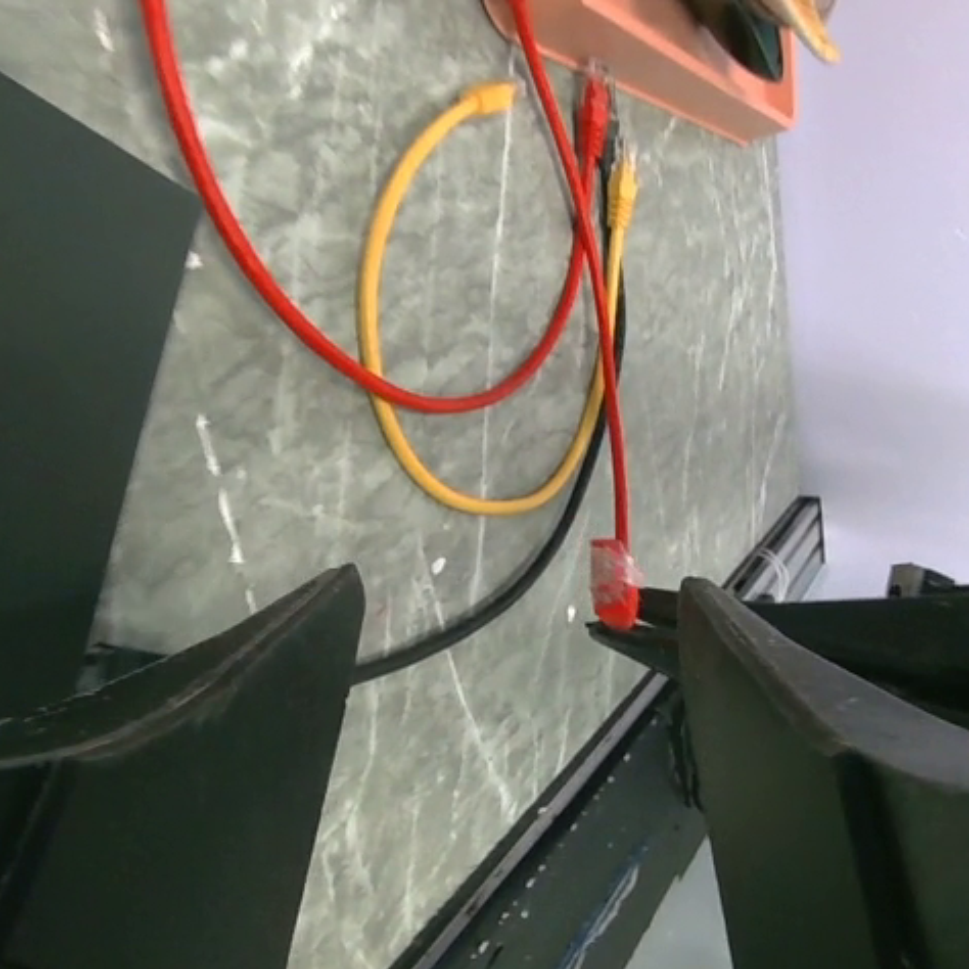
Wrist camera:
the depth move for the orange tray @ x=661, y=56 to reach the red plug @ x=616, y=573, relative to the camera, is closer
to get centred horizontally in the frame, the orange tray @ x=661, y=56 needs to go left.
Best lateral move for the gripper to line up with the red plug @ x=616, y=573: right.
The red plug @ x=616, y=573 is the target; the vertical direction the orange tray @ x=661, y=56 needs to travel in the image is down.
